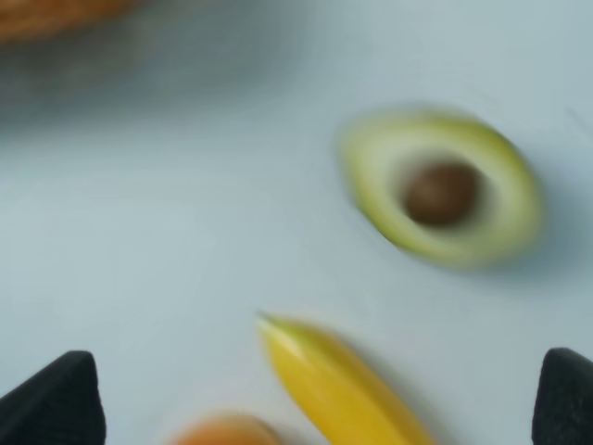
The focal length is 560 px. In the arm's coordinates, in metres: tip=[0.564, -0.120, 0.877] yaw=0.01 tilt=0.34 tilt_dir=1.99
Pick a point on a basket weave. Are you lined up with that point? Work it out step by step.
Basket weave: at (25, 19)
Where the gripper would land: (347, 259)
Offset right in the picture: about -0.150 m
Offset up in the picture: about 0.116 m
Picture right, in the arm's axes = (cos(yaw), sin(yaw)) = (cos(0.01), sin(0.01)) = (1.000, 0.010)
Picture up, in the arm's axes = (-sin(yaw), cos(yaw)) = (-0.010, 1.000)
Move = offset right * picture right + offset up * picture up = -0.150 * (1.000, 0.010) + 0.116 * (-0.010, 1.000) = (-0.151, 0.115) m
New position = tip + move = (0.564, -0.120) + (-0.151, 0.115) = (0.413, -0.005) m
Length of the move = sqrt((-0.151)^2 + 0.115^2) = 0.190 m
Lined up (within 0.02 m)? 0.190 >= 0.02, so no
